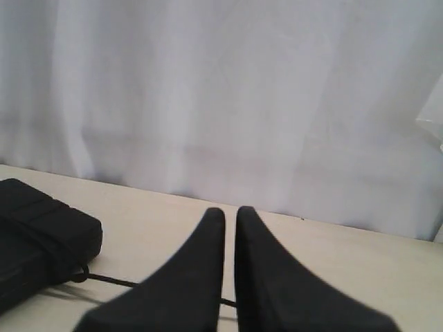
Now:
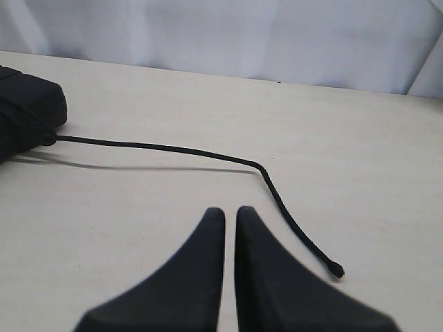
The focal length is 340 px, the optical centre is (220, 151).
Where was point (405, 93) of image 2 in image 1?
[432, 240]
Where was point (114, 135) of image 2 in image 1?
[140, 271]
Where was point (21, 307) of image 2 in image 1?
out of view
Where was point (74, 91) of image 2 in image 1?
[110, 218]
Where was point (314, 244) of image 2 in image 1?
out of view
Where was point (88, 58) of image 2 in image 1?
[127, 184]
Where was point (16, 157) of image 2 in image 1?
[47, 290]
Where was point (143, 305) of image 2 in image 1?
on the gripper
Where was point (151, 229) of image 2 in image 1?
out of view
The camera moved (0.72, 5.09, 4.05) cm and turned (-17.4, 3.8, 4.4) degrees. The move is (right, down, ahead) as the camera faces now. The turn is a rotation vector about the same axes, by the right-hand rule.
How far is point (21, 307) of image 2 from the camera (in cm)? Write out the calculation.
Same point in image 1: out of view, so can't triangulate
Estimated depth: about 27.6 cm
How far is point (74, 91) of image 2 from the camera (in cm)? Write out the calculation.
Same point in image 1: (110, 218)
Lens distortion: small
Corrected for the turn = (110, 218) rotated by (17.4, -3.8, -4.4) degrees = (88, 123)
Parallax in y = 123 - 91 = 32 px
Pixels from centre = 123 - 151 = -28 px
Depth = (focal length * move down - pixels from centre * move ahead) / parallax = (340 * 5.09 - (-28) * 4.05) / 32 = (1730.6 - (-113.4)) / 32 = 1844 / 32 = 57.6 cm
